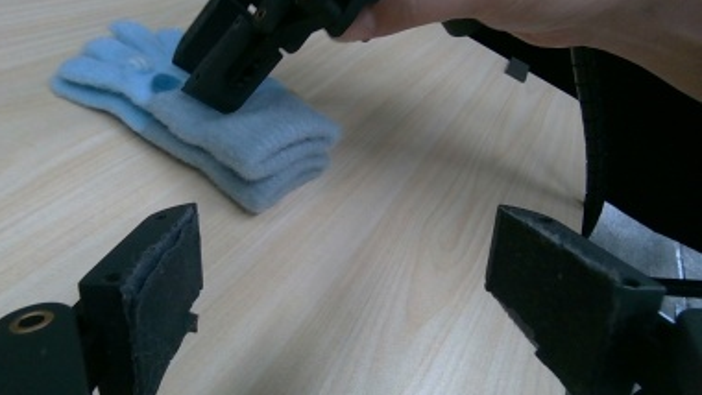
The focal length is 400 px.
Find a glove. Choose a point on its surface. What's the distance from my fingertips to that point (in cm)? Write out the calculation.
Where the fingertips would meet: pixel (344, 229), depth: about 11.4 cm
Glove: pixel (272, 148), depth: about 17.0 cm
Forward = object depth - fingertip depth = 17.0 - 11.4 = 5.6 cm
Right of the fingertips: about -2.6 cm
Down from the fingertips: about -3.1 cm
Straight-line distance = sqrt(forward^2 + right^2 + down^2) = sqrt(5.6^2 + (-2.6)^2 + (-3.1)^2) = 6.9 cm
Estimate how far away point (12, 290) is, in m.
0.129
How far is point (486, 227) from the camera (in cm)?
22.2
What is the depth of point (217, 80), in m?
0.163
